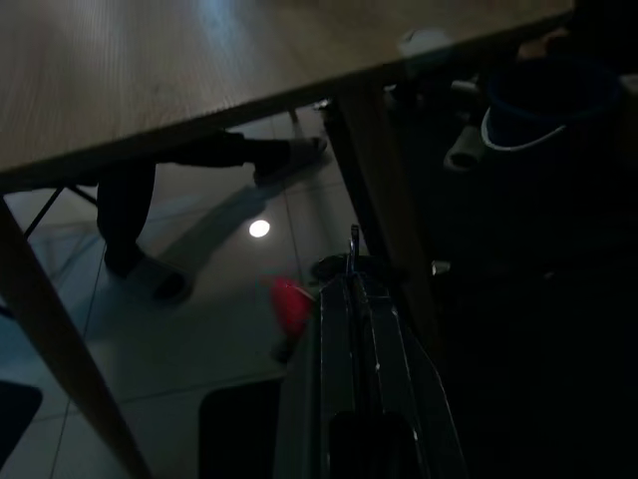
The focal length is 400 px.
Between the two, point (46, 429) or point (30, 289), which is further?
point (46, 429)

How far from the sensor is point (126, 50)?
1.124 ft

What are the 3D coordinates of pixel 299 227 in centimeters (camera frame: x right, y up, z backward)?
(-6.4, 3.6, -115.2)

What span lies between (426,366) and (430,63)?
0.259m

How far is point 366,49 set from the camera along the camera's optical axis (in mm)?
289

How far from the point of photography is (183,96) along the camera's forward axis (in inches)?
11.04

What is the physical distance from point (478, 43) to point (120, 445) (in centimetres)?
70.5

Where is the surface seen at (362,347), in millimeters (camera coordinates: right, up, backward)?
(8, -20, -76)

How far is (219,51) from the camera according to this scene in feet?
1.046

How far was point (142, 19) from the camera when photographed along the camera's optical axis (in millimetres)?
384

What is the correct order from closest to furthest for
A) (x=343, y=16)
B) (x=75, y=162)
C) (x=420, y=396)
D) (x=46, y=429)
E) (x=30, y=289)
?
(x=420, y=396), (x=75, y=162), (x=343, y=16), (x=30, y=289), (x=46, y=429)

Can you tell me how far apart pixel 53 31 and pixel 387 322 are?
1.540 ft

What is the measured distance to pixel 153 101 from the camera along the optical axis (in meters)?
0.282

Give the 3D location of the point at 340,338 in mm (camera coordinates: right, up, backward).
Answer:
(4, -20, -81)

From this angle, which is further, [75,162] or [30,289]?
[30,289]

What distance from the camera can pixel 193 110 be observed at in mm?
267

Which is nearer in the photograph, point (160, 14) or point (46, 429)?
point (160, 14)

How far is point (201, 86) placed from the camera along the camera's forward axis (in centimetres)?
28.6

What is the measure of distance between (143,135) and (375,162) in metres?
0.289

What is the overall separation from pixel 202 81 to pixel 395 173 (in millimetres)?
274

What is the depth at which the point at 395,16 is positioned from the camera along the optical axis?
0.318 metres

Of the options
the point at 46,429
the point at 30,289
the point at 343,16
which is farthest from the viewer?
the point at 46,429

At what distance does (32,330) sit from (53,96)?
1.034 ft
